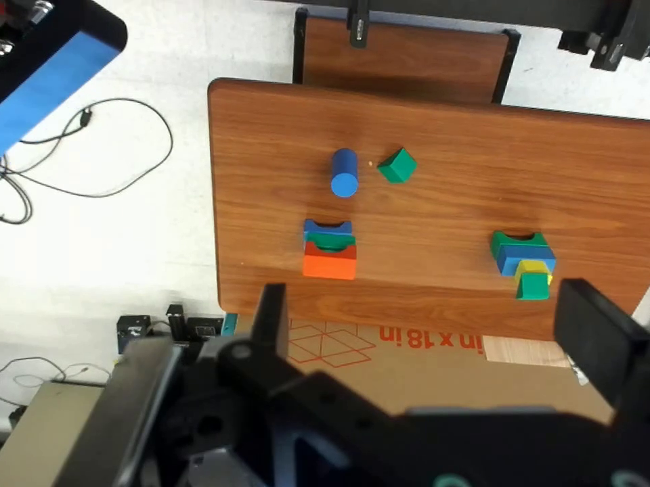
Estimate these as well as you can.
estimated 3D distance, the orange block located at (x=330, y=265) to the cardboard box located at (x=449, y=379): 24.5 centimetres
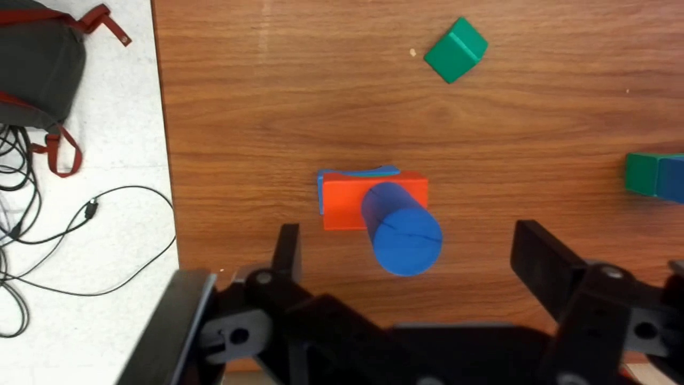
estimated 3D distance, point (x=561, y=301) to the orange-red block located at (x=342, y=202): 12.6 centimetres
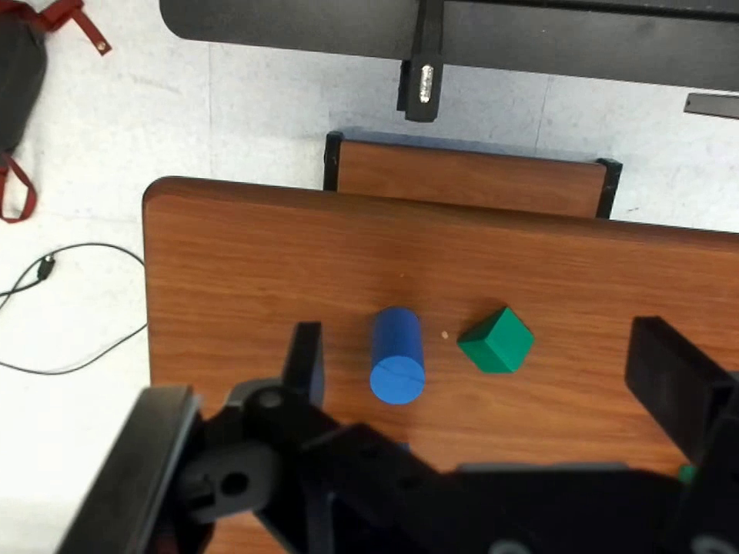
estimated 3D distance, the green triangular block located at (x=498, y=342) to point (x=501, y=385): 4.6 centimetres
